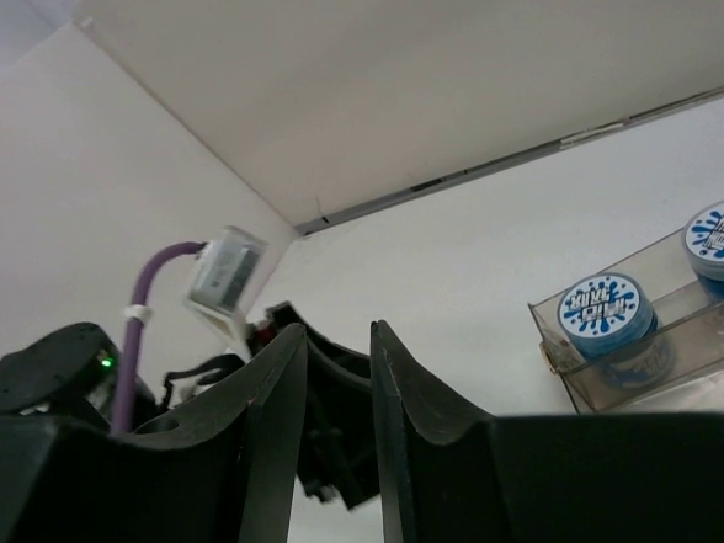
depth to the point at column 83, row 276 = 79.5 cm
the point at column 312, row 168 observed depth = 93.1 cm
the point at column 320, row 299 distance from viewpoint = 81.8 cm
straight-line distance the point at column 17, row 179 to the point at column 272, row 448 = 86.5 cm
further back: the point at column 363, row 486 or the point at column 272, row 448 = the point at column 363, row 486
